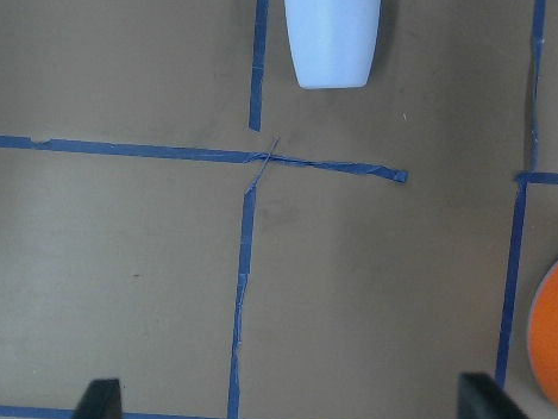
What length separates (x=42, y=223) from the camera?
1.530ft

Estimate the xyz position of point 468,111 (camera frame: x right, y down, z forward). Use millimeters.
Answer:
(163, -85, 485)

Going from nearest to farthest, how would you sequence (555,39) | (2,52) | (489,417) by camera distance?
(489,417)
(2,52)
(555,39)

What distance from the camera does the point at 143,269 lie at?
0.478 metres

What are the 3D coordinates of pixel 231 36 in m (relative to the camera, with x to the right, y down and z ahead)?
(-0.040, -0.147, 0.461)

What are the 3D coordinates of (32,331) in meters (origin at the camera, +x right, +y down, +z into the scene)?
(-0.216, 0.107, 0.477)

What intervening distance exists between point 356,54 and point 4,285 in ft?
1.157

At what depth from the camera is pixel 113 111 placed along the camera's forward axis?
18.11 inches

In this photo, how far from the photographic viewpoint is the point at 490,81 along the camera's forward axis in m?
0.484

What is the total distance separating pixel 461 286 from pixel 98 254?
1.052ft

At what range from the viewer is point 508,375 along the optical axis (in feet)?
1.696

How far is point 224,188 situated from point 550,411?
0.359 metres

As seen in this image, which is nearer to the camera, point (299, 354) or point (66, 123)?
point (66, 123)

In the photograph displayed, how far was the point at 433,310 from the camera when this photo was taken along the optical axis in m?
0.504

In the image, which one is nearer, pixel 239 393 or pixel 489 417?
pixel 489 417

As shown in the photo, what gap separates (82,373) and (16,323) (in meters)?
0.073

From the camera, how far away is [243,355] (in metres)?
0.495

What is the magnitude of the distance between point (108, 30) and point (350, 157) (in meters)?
0.232

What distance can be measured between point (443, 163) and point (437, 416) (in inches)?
8.98

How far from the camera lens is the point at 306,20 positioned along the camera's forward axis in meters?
0.404

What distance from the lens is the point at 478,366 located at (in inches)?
20.23

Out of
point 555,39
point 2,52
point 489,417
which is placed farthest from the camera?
point 555,39

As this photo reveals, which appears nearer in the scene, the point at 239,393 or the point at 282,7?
the point at 282,7
